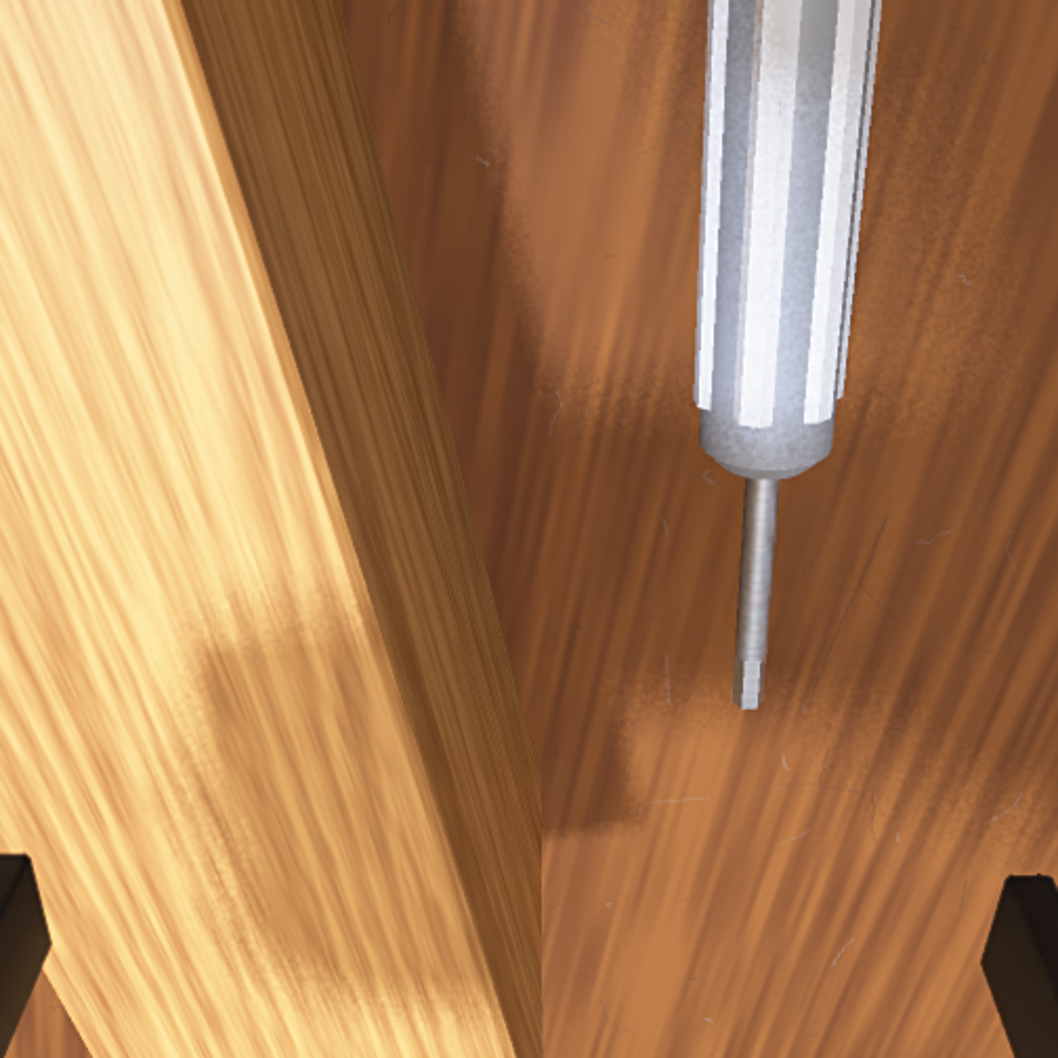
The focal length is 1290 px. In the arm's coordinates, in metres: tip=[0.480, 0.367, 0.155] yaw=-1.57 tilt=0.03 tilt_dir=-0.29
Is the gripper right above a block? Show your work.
Block: pixel (173, 544)
Where the gripper would land: (528, 373)
Offset right in the picture ≈ -0.034 m
Offset up in the picture ≈ 0.012 m (measured parallel to the ground, though from here the point appears below the landing spot)
Picture right, in the arm's axes = (cos(yaw), sin(yaw)) = (cos(-1.57), sin(-1.57)) = (0.001, -1.000)
Picture up, in the arm's axes = (-sin(yaw), cos(yaw)) = (1.000, 0.001)
Move = offset right × picture right + offset up × picture up = -0.034 × (0.001, -1.000) + 0.012 × (1.000, 0.001) = (0.012, 0.034) m
Goal = tip + move = (0.480, 0.367) + (0.012, 0.034) = (0.492, 0.401) m
Length of the move = √(0.012² + 0.034²) = 0.036 m
Lined up (within 0.02 m)? 0.036 ≥ 0.02, so no
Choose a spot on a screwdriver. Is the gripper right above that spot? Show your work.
Screwdriver: pixel (777, 259)
Where the gripper would land: (528, 373)
Offset right in the picture ≈ 0.033 m
Offset up in the picture ≈ 0.025 m
Picture right, in the arm's axes = (cos(yaw), sin(yaw)) = (cos(-1.57), sin(-1.57)) = (0.001, -1.000)
Picture up, in the arm's axes = (-sin(yaw), cos(yaw)) = (1.000, 0.001)
Move = offset right × picture right + offset up × picture up = 0.033 × (0.001, -1.000) + 0.025 × (1.000, 0.001) = (0.025, -0.033) m
Goal = tip + move = (0.480, 0.367) + (0.025, -0.033) = (0.505, 0.334) m
Length of the move = √(0.025² + (-0.033)²) = 0.041 m
Lined up (within 0.02 m)? 0.041 ≥ 0.02, so no
